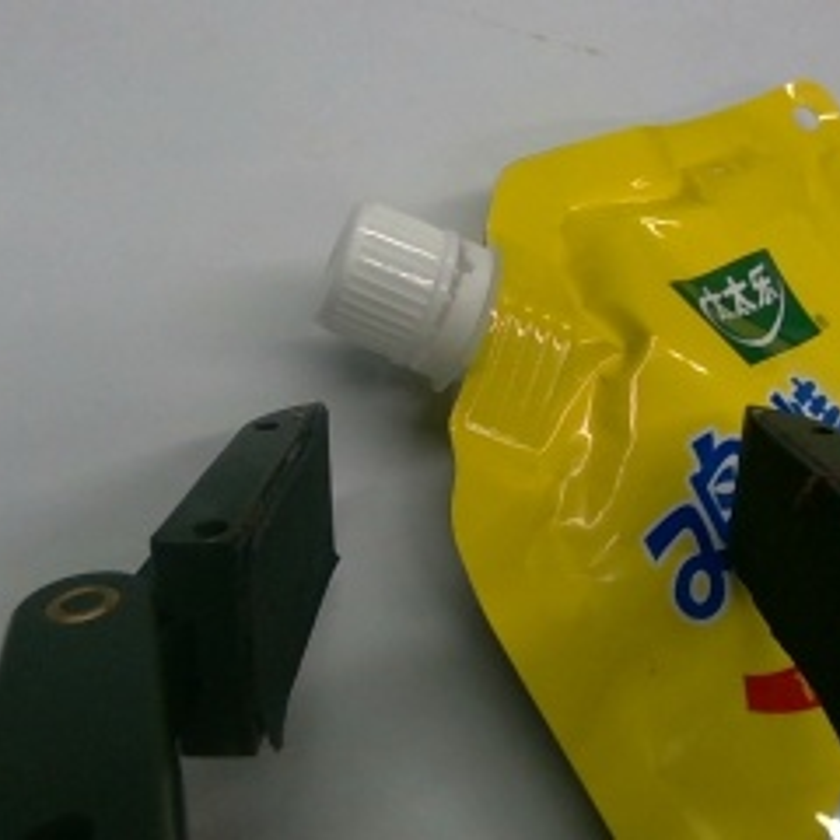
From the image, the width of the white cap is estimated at 23 millimetres.
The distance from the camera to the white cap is 105 millimetres.
